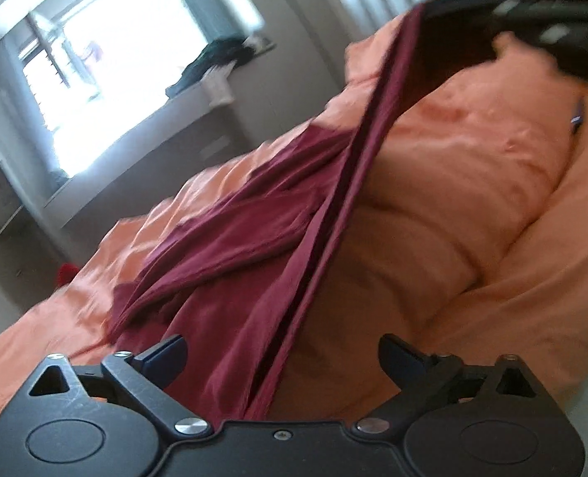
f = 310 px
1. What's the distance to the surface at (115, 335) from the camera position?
about 300 mm
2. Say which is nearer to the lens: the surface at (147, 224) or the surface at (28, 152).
the surface at (147, 224)
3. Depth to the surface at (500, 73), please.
about 384 mm
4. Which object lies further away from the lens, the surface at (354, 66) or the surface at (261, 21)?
the surface at (261, 21)
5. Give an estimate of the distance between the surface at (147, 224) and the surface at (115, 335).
about 422 mm
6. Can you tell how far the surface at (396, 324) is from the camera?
about 225 mm
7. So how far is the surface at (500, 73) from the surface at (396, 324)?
about 471 mm
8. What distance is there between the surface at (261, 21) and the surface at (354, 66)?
about 1194 mm
